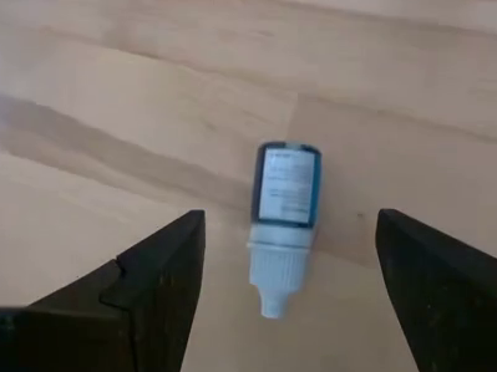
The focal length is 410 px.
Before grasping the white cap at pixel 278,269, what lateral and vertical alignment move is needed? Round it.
Left by 0 cm, then down by 1 cm.
